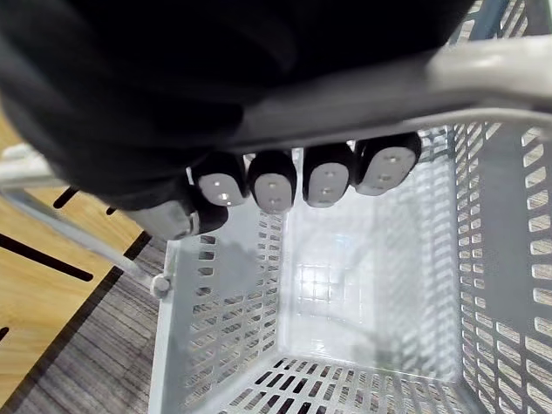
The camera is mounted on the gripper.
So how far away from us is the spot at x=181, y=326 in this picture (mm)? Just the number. 181
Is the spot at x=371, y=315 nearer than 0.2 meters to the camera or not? no
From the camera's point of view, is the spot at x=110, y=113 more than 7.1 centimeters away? no
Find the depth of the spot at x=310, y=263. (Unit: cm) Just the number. 33.8
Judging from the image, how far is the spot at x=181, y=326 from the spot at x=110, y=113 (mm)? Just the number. 171
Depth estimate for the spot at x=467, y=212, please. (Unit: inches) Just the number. 10.7
